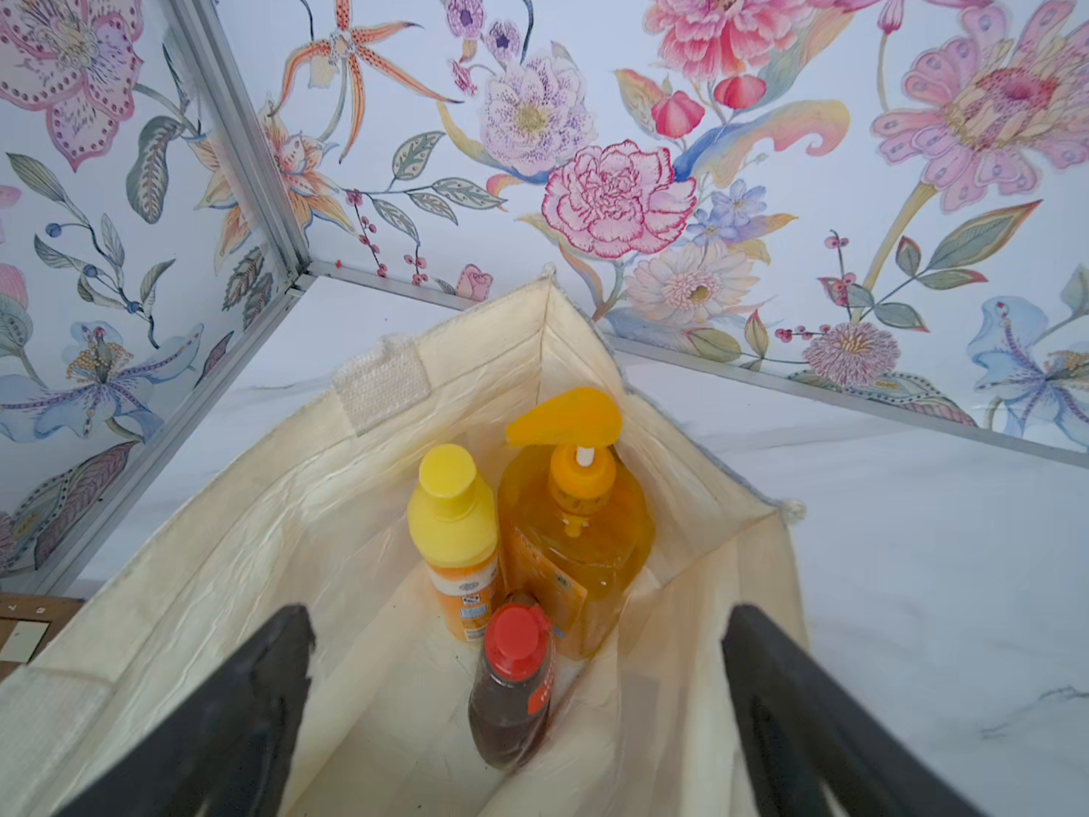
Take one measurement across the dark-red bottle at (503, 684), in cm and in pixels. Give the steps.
Physical size ≈ 3.9 cm
Opposite edges: (475, 680), (550, 692)
Size in the image = √((550 − 475)² + (692 − 680)²) = 76 px
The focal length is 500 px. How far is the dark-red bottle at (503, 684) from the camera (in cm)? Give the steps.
Distance = focal length × physical size / size in the image = 500 × 3.9 / 76 = 25.7 cm
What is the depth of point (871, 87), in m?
0.385
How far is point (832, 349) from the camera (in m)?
0.562
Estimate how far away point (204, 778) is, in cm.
6.7
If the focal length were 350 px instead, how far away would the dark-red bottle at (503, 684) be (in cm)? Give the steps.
Distance = focal length × physical size / size in the image = 350 × 3.9 / 76 = 18.0 cm
